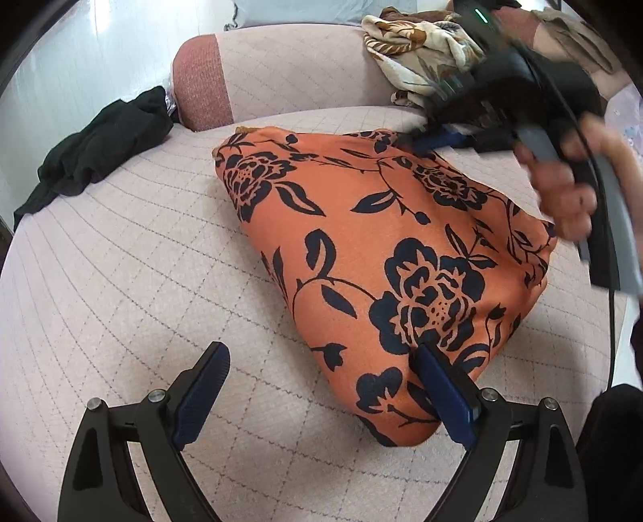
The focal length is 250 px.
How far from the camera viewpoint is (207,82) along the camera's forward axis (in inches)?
12.29

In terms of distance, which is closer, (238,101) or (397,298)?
(397,298)

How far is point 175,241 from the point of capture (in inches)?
7.61

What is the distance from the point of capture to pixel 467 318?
115 mm

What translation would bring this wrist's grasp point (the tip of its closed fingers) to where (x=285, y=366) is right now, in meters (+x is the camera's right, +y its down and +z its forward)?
(-0.021, 0.021, 0.012)

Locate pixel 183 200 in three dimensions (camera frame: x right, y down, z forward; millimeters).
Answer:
(-145, -79, 225)

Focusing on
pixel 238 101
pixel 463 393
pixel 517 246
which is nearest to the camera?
pixel 463 393

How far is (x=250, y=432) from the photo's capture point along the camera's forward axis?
0.118 meters

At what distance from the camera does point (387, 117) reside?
0.387 metres

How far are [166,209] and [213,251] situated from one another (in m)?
0.093

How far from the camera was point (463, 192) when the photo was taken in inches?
6.71

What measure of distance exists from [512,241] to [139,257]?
1.029ft

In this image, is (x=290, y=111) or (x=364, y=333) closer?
(x=364, y=333)

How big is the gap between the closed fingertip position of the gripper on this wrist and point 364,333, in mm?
33

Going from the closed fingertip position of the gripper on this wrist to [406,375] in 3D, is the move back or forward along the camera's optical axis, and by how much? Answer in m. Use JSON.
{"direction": "back", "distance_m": 0.032}

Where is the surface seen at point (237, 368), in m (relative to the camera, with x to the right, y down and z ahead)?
(-0.052, 0.058, 0.140)

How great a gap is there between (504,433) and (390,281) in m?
0.088

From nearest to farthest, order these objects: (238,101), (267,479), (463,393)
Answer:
(463,393) → (267,479) → (238,101)

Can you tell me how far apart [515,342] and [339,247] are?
16.6 cm

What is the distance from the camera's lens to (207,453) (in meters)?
0.106

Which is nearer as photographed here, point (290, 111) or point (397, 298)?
point (397, 298)

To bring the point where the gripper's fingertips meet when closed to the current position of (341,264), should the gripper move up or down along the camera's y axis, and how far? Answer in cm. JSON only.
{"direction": "up", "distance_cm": 4.0}

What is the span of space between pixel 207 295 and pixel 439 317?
153 mm

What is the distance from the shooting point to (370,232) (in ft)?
0.427

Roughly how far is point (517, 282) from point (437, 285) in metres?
0.064

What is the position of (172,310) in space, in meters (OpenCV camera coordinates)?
(-0.109, 0.026, 0.158)

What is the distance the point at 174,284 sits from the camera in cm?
16.9
